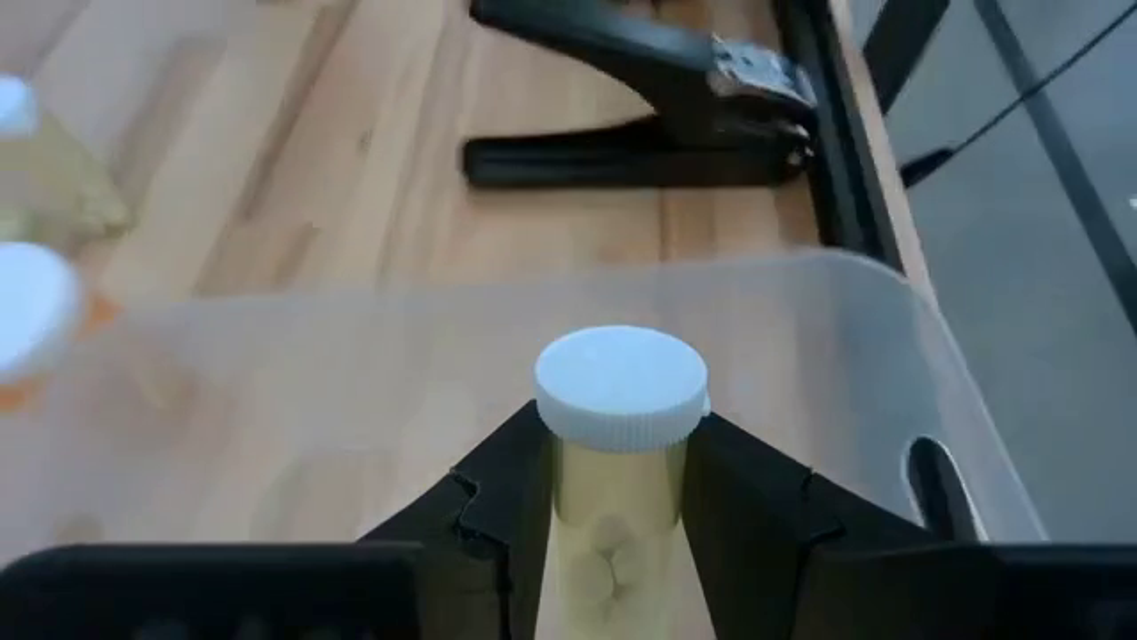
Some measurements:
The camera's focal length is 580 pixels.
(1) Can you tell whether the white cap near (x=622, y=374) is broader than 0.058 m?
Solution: no
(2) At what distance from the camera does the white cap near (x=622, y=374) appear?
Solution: around 8.3 cm
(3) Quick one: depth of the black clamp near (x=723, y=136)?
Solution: around 22.4 cm
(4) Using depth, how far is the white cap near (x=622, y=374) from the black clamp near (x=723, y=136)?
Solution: around 17.1 cm
